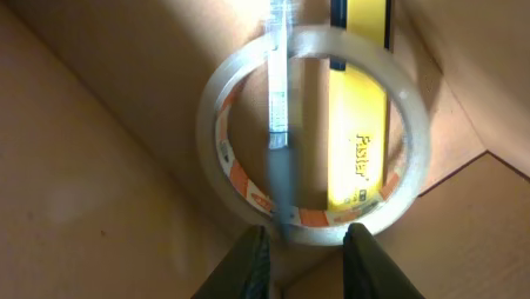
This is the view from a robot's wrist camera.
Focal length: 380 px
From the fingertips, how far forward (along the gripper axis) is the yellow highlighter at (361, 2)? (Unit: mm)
81 mm
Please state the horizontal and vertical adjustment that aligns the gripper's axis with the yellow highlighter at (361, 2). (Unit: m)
Right 0.02 m, up 0.05 m
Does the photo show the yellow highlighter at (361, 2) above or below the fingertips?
Above
